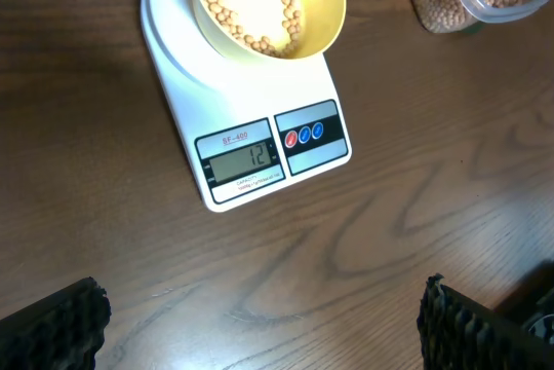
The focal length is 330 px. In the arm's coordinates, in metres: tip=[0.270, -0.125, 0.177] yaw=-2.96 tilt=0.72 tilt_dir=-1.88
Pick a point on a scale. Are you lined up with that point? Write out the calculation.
Scale: pixel (264, 154)
Where the gripper would land if lowered vertically: (175, 261)
Error right in the image ≈ 0.067 m
Error up in the image ≈ 0.089 m
Image right, in the arm's axes = (cos(yaw), sin(yaw)) = (cos(-2.96), sin(-2.96)) = (-0.984, -0.181)
Image up, in the arm's axes = (-sin(yaw), cos(yaw)) = (0.181, -0.984)
Move = error right × image right + error up × image up = 0.067 × (-0.984, -0.181) + 0.089 × (0.181, -0.984) = (-0.050, -0.100) m
Target = tip + move = (0.270, -0.125) + (-0.050, -0.100) = (0.220, -0.225) m
Distance to move = √((-0.050)² + (-0.100)²) = 0.112 m
Lined up (within 0.02 m)? 0.112 ≥ 0.02, so no
